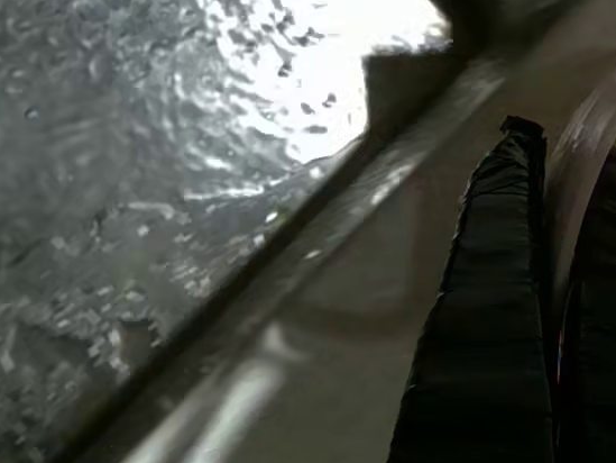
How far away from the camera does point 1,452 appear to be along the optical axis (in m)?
0.483

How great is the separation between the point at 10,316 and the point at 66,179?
3.47 inches

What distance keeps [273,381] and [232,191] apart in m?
0.220

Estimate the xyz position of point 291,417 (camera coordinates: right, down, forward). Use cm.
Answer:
(-0.3, 5.5, 22.3)

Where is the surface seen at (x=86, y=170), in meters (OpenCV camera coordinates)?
(-0.120, -0.035, 0.449)

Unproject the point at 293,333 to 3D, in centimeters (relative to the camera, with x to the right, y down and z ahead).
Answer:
(-0.3, 2.9, 21.8)

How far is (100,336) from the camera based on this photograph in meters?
0.461

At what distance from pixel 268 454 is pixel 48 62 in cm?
29.5

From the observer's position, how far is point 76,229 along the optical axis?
1.496 ft

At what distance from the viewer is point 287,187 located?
16.06 inches

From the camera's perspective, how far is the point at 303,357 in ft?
0.717

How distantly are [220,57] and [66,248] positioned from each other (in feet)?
0.469

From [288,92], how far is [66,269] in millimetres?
166

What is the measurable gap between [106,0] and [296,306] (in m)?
0.274

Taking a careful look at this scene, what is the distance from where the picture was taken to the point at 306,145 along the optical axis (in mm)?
405

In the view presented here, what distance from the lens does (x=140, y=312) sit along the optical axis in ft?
1.469

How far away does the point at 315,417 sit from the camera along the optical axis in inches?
8.71

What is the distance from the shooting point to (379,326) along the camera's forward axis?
0.696 feet
